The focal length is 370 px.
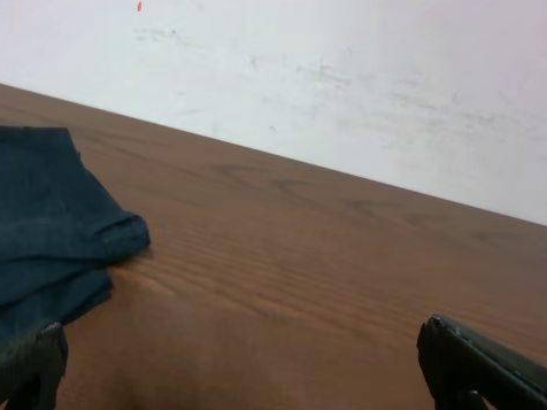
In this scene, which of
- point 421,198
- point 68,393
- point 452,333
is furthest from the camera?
point 421,198

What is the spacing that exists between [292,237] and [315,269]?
0.055 meters

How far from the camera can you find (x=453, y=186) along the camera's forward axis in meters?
0.641

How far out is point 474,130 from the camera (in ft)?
1.940

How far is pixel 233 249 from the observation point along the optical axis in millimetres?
388

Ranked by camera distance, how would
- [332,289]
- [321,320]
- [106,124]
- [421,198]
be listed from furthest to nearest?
[421,198], [106,124], [332,289], [321,320]

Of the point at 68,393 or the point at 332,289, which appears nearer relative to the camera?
the point at 68,393

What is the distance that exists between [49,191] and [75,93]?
0.299m

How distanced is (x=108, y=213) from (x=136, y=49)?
0.323 metres

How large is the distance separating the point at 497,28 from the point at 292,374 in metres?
0.520

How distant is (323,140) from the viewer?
0.601 m

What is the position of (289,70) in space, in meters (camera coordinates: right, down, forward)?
(0.021, -0.195, 0.545)

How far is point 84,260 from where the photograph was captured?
277 millimetres

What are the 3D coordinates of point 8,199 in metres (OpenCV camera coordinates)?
(-0.235, -0.005, 0.311)

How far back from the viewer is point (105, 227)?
287mm

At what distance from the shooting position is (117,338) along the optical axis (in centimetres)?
26.4

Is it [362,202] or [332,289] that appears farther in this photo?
[362,202]

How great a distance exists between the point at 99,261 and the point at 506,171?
622 millimetres

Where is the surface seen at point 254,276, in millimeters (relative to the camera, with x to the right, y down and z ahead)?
(-19, 69, 363)

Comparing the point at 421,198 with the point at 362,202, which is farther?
the point at 421,198

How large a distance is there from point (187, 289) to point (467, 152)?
500mm

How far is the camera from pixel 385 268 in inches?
17.29

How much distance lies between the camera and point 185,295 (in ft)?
1.044
